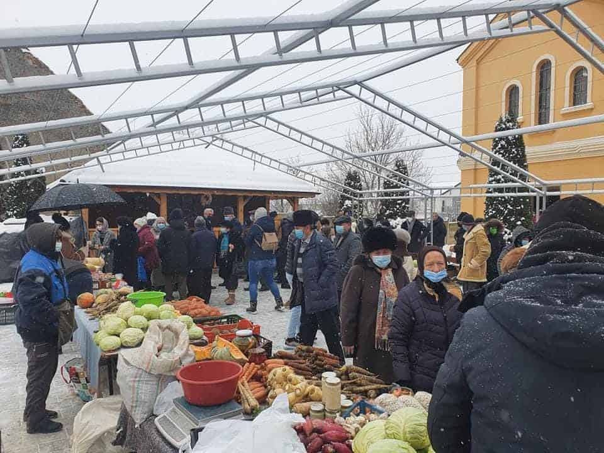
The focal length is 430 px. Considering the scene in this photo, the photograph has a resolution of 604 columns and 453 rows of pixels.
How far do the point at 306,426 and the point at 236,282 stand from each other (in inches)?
294

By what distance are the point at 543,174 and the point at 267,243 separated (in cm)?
1347

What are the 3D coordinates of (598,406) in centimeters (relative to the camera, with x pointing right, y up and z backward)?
(82, -50, -120)

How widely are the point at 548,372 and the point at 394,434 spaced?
3.70 feet

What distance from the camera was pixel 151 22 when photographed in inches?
136

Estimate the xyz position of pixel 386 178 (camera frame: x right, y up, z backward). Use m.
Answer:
(2.40, 1.37, -12.32)

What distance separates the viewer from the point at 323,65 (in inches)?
290

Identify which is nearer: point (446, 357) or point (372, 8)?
point (446, 357)

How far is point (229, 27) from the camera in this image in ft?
12.2

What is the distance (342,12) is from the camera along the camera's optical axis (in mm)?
3930

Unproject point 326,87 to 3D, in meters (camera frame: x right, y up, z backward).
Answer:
(0.47, 2.71, -8.42)

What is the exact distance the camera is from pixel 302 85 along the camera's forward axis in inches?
318

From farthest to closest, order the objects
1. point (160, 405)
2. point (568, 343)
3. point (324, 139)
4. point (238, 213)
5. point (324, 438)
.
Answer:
point (238, 213), point (324, 139), point (160, 405), point (324, 438), point (568, 343)

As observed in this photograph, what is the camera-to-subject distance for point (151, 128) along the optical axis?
343 inches

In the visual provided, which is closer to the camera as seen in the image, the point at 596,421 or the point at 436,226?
the point at 596,421

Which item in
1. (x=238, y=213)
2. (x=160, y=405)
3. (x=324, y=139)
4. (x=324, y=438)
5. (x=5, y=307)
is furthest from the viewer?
(x=238, y=213)

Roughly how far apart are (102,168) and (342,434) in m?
12.6

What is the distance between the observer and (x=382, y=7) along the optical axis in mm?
4391

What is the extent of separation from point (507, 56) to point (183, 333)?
1950 cm

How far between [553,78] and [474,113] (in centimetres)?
481

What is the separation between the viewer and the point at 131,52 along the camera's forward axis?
3.79 metres

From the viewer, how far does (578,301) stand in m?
1.22

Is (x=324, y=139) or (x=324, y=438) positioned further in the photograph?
(x=324, y=139)
